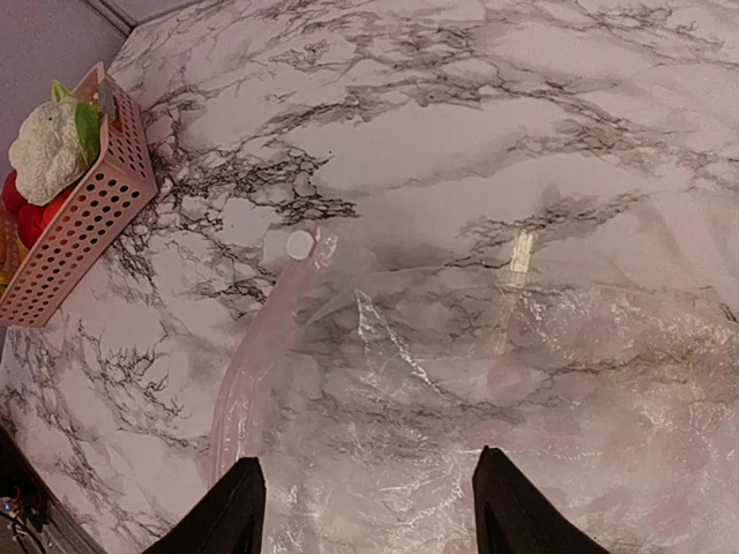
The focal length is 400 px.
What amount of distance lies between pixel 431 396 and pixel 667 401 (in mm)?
146

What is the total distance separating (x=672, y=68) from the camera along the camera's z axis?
0.712ft

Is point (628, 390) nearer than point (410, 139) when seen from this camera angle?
Yes

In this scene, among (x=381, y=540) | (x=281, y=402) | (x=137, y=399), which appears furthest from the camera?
(x=137, y=399)

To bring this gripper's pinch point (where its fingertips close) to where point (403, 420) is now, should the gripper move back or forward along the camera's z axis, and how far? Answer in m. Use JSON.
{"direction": "forward", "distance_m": 0.135}

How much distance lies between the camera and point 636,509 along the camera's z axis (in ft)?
0.540

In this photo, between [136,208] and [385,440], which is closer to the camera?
[385,440]

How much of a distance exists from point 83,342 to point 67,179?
0.574 feet

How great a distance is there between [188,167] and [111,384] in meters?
0.227

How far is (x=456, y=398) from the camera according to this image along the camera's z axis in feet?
0.729

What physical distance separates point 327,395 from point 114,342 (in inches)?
9.31

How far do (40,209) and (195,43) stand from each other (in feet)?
0.938

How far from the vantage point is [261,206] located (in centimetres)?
31.0

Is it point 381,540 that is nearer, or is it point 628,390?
point 628,390

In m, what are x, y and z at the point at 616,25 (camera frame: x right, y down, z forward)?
(0.215, -0.209, 0.242)

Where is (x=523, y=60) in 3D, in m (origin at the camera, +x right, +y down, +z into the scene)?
(0.127, -0.167, 0.263)

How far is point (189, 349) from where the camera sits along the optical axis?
0.299 metres

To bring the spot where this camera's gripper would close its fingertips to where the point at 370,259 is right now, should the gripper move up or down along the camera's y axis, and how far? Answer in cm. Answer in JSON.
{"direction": "up", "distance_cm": 6.1}

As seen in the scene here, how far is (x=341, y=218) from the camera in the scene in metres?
0.280

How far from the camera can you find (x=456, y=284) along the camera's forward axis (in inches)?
9.46

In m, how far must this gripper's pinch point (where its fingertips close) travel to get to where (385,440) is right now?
0.145

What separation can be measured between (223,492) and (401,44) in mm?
348

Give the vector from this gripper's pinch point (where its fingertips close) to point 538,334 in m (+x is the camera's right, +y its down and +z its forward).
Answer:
(0.101, -0.016, 0.121)

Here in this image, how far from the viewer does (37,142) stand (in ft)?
0.897

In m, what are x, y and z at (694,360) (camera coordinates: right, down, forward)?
(0.198, 0.051, 0.175)

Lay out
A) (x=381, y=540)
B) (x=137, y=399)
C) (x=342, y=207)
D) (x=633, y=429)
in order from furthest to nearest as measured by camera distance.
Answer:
(x=137, y=399) > (x=342, y=207) > (x=381, y=540) > (x=633, y=429)

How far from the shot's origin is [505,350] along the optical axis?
0.220m
